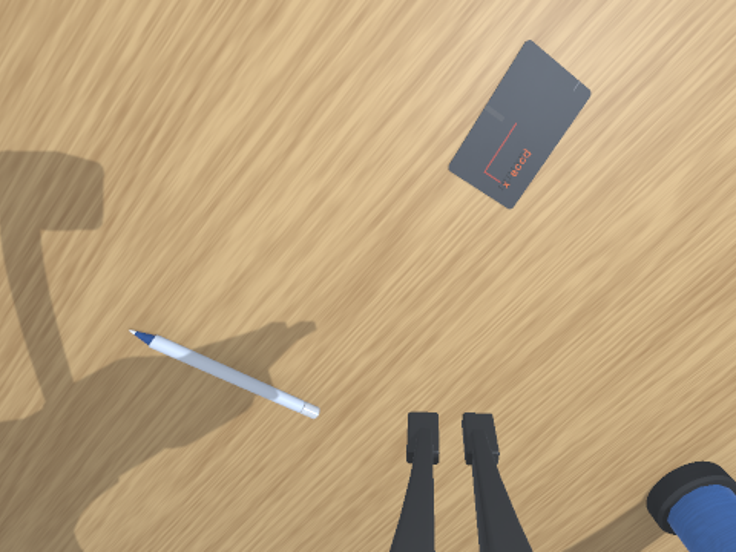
Seen from the camera, the card at pixel column 520, row 126 lies at a depth of nine inches.
The spot at column 66, row 362 appears at a camera distance of twelve inches.
A string stretched from the card at pixel column 520, row 126 to the pen at pixel column 227, row 373 would measure ten inches.
From where the picture was taken, the spot at column 105, row 11 is about eight inches away.
Measured from the camera, the spot at column 321, row 118 is nine inches away.
Of the pen at pixel column 227, row 373 and the spot at column 92, row 549, the camera is closer to the pen at pixel column 227, row 373.
Comparing the spot at column 80, row 285 with the spot at column 290, row 59, the nearer to the camera is the spot at column 290, row 59.
